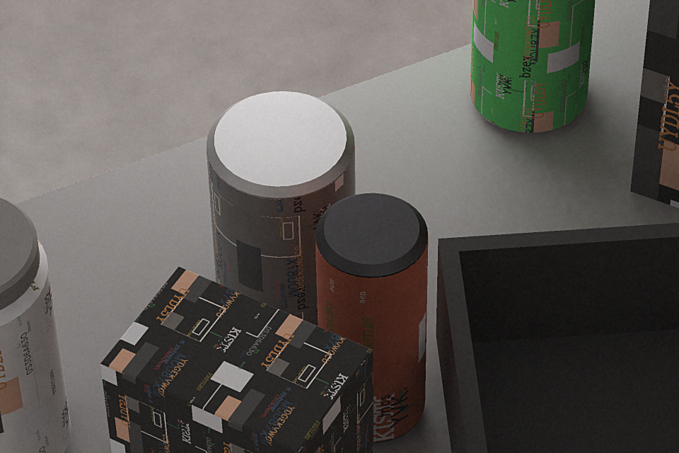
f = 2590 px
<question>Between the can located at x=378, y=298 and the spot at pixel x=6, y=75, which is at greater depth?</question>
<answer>The spot at pixel x=6, y=75</answer>
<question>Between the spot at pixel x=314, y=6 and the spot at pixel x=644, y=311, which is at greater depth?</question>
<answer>The spot at pixel x=314, y=6</answer>
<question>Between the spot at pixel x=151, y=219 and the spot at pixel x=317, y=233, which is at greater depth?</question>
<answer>The spot at pixel x=151, y=219</answer>
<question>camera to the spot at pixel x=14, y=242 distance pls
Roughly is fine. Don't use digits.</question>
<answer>Four feet</answer>
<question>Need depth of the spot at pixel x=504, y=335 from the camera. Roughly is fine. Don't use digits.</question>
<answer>Four feet</answer>
